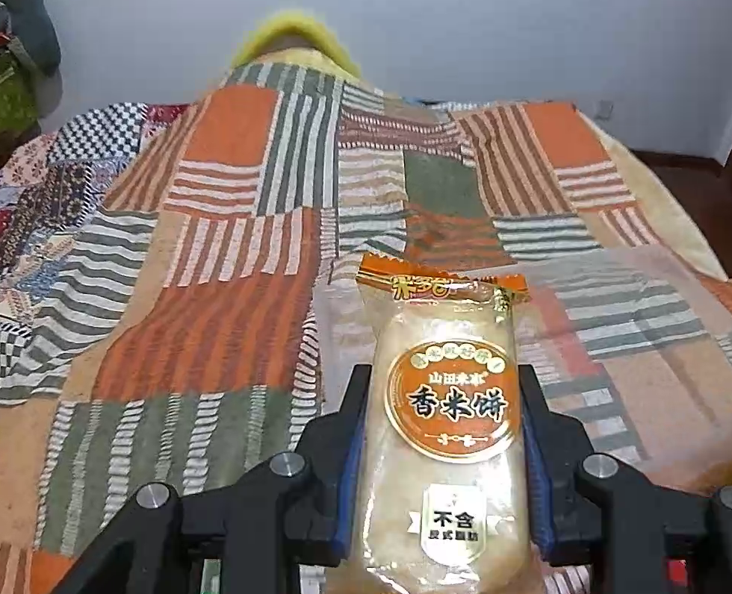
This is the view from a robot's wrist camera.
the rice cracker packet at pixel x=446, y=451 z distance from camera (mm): 89
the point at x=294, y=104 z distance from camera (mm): 668
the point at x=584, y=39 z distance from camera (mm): 1387
